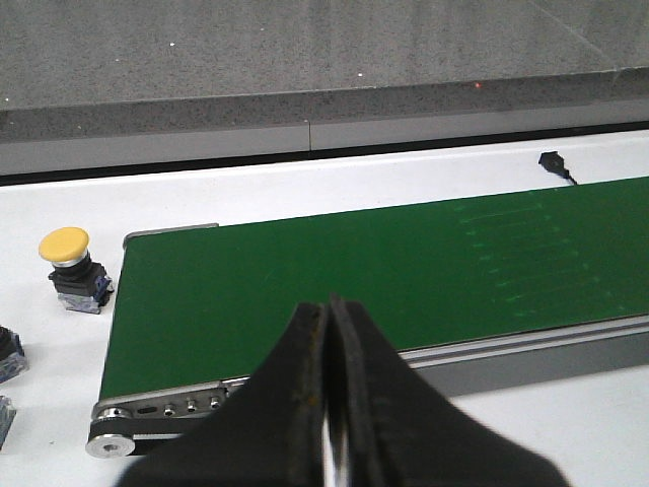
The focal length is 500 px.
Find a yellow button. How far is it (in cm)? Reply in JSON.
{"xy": [66, 244], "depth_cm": 40.9}
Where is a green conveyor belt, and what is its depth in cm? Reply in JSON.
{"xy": [485, 266], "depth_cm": 39.7}
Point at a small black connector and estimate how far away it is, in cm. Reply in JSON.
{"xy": [551, 161], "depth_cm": 60.3}
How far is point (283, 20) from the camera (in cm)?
72.2
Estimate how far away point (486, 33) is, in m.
0.680
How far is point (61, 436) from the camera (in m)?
0.366
